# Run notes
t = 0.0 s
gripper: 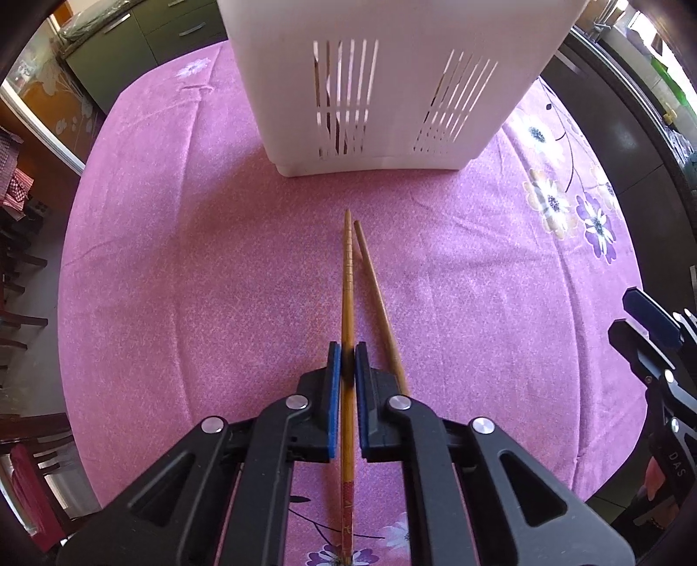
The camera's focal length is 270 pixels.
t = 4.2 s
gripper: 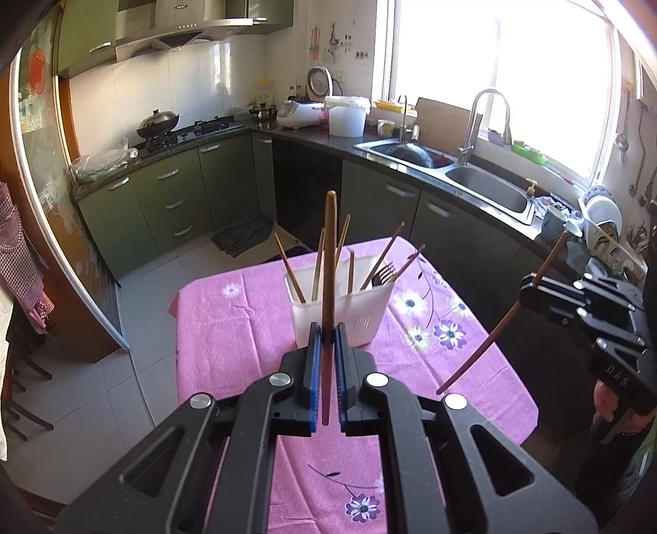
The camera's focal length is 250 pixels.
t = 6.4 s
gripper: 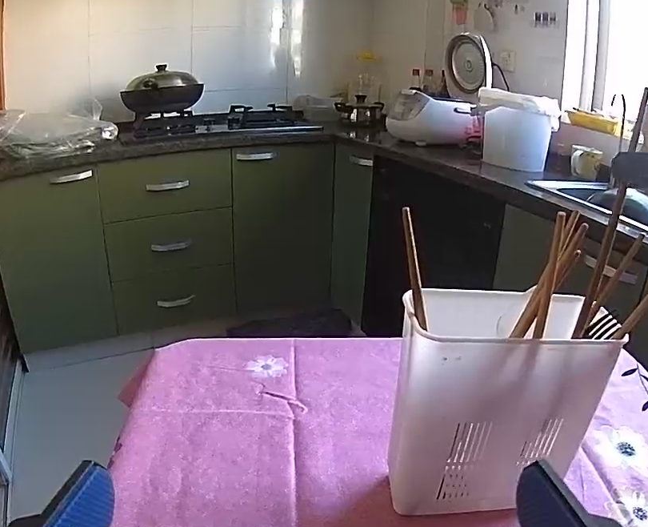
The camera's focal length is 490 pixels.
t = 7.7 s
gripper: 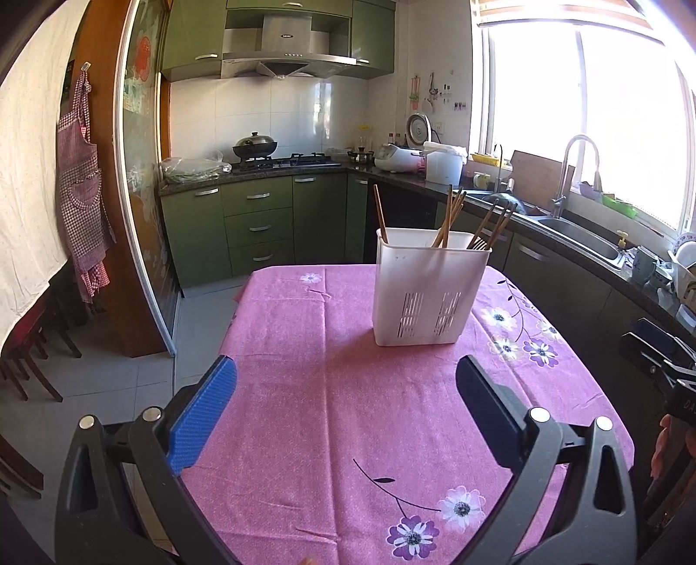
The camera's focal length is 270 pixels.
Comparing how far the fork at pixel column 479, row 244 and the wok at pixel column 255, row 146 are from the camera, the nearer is the fork.
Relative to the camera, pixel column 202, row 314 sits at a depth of one hundred fifty-five centimetres.
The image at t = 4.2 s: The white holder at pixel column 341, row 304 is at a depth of thirty-two centimetres.
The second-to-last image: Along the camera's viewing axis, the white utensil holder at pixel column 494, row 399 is twenty-eight centimetres out.
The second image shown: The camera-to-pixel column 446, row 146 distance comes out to one hundred nine centimetres.
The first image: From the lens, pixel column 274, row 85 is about eight centimetres away.
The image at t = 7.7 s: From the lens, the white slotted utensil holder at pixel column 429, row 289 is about thirty-two centimetres away.
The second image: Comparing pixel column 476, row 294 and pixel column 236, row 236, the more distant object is pixel column 236, row 236.
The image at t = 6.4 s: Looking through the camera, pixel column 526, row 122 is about one hundred twenty-six centimetres away.
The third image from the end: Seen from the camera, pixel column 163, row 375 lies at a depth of one hundred one centimetres.
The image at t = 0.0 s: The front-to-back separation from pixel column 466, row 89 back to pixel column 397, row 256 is six centimetres.
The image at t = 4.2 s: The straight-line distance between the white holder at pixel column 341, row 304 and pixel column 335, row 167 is ninety-five centimetres.
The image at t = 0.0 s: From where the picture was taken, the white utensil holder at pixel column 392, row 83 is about nine centimetres away.
